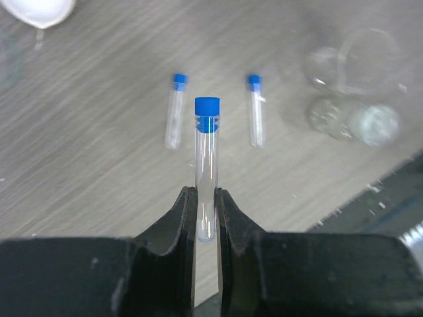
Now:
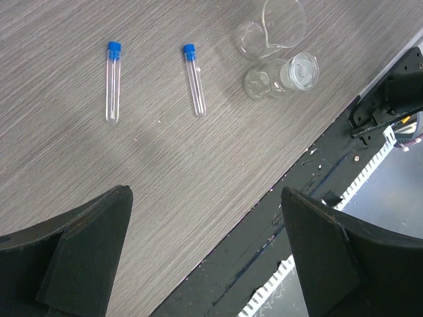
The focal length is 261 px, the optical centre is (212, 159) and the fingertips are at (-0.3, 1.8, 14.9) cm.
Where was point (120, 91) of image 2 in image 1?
[180, 119]
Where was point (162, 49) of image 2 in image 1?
[226, 78]
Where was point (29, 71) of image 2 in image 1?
[105, 99]
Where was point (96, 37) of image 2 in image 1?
[164, 67]
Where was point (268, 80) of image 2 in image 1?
[335, 120]
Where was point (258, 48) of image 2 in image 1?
[331, 78]
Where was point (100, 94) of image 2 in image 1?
[162, 122]
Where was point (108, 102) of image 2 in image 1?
[168, 130]
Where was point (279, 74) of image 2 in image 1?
[349, 119]
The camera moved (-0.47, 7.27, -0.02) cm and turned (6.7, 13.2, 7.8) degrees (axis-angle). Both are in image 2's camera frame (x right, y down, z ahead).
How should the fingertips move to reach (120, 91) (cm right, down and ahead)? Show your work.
In image 1: (180, 119)
Lens distortion: small
Corrected for the turn = (180, 119) rotated by (-6.7, -13.2, -7.8) degrees = (113, 158)
Disparity in y = 158 - 91 = 67 px
Pixels from centre = 158 - 159 = -1 px
Depth = (focal length × move down - pixels from centre × move ahead) / disparity = (261 × 7.27 - (-1) × (-0.02)) / 67 = (1897.47 - 0.02) / 67 = 1897.45 / 67 = 28.3 cm
Right of the camera ≈ -10.1 cm
Down from the camera ≈ -7.6 cm
From the fingertips = (right, down, depth) - fingertips = (-10.1, -7.6, 28.3) - (-0.3, 1.8, 14.9) = (-9.8, -9.4, 13.4) cm
Would closing now pinch that exact spot? no
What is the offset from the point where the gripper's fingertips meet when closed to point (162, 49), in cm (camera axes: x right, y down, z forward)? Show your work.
In image 1: (226, 78)
Lens distortion: small
Corrected for the turn = (226, 78) rotated by (-6.7, -13.2, -7.8) degrees = (157, 112)
Disparity in y = 112 - 49 = 63 px
Pixels from centre = 112 - 159 = -47 px
Depth = (focal length × move down - pixels from centre × move ahead) / disparity = (261 × 7.27 - (-47) × (-0.02)) / 63 = (1897.47 - 0.94) / 63 = 1896.53 / 63 = 30.1 cm
Right of the camera ≈ -5.8 cm
Down from the camera ≈ -13.0 cm
From the fingertips = (right, down, depth) - fingertips = (-5.8, -13.0, 30.1) - (-0.3, 1.8, 14.9) = (-5.5, -14.8, 15.2) cm
Would closing now pinch that exact spot? no
